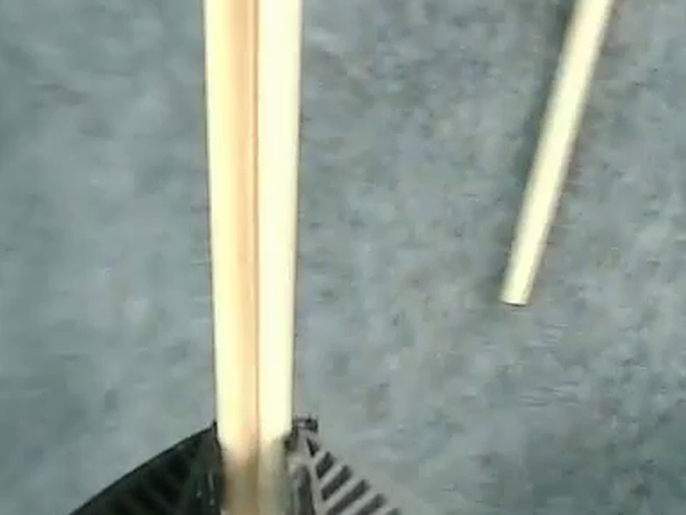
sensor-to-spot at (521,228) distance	183 mm
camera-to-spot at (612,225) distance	183 mm
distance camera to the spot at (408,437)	206 mm
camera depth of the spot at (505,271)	188 mm
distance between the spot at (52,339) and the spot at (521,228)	115 mm
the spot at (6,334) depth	194 mm
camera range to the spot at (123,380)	199 mm
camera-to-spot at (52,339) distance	194 mm
